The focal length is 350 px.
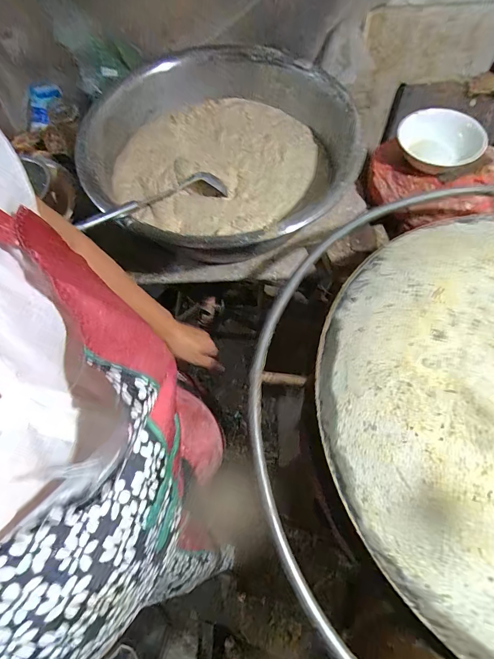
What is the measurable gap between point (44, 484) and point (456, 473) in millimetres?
442

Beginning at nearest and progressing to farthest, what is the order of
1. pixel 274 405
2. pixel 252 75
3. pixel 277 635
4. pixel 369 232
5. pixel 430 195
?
pixel 430 195 < pixel 369 232 < pixel 277 635 < pixel 252 75 < pixel 274 405

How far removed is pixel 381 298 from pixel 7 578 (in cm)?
51.6

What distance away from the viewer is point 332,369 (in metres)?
0.493

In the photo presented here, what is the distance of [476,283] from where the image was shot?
541 millimetres

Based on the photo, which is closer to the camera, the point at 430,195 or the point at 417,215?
the point at 430,195

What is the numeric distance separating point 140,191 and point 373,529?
779 millimetres

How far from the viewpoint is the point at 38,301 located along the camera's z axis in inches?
7.77

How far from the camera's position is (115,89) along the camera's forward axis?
3.091 feet

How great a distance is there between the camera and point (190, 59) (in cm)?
93.4

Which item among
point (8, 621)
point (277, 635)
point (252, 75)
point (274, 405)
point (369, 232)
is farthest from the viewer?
point (274, 405)

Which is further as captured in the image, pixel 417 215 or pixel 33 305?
pixel 417 215

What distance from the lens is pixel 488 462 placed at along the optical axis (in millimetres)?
431

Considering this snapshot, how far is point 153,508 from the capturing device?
22.8cm

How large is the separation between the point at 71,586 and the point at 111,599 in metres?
0.030

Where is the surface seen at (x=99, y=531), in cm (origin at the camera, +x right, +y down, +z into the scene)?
(-8.3, 11.3, 19.7)

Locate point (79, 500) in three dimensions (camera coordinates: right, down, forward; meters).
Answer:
(-0.083, 0.085, 0.175)

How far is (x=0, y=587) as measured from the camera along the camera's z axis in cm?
16.2

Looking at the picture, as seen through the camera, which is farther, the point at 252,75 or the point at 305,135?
the point at 252,75

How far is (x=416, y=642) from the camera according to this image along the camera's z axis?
76.7 centimetres

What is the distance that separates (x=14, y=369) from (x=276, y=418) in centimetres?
108.5

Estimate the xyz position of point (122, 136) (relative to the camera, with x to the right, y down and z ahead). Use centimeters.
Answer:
(-29.9, -46.2, 84.3)

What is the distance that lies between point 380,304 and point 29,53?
1086 millimetres
